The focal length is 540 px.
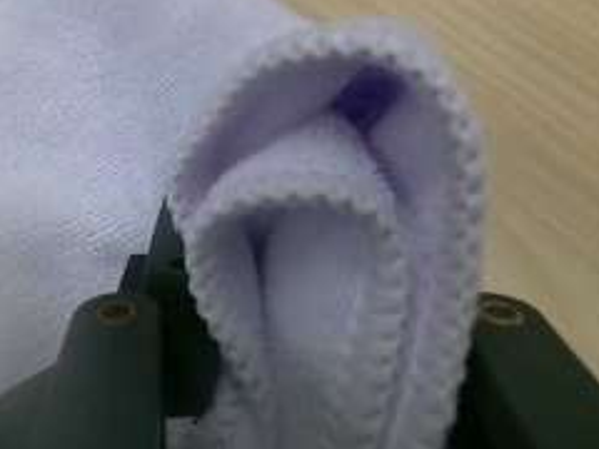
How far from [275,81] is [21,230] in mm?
105

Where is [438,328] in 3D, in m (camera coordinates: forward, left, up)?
(0.069, -0.016, -0.012)

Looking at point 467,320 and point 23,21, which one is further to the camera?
point 23,21

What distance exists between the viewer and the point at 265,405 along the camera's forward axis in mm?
80

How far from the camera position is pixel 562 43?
16.8 cm

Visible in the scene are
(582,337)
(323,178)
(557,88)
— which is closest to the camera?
(323,178)

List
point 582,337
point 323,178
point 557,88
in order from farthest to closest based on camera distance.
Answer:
point 557,88 → point 582,337 → point 323,178

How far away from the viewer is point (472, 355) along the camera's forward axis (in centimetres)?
7.1

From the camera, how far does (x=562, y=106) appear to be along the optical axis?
0.525 ft

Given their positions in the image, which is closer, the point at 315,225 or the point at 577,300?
the point at 315,225

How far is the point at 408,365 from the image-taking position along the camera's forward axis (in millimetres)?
71

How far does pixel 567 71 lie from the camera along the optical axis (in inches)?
6.48

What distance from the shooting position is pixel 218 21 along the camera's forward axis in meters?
0.167

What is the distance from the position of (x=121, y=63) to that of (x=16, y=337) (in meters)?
0.090

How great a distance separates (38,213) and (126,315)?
87mm

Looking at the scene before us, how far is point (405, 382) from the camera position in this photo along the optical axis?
72mm

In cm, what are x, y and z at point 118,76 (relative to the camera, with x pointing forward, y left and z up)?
(16.5, 5.8, 4.7)

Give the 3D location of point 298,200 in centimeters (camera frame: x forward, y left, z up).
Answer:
(6.6, 0.0, 0.3)

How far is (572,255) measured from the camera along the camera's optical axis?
144 millimetres

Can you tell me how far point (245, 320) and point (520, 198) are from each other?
0.100m

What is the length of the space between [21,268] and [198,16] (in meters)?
0.095

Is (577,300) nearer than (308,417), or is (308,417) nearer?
(308,417)

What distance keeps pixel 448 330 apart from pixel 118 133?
0.399ft
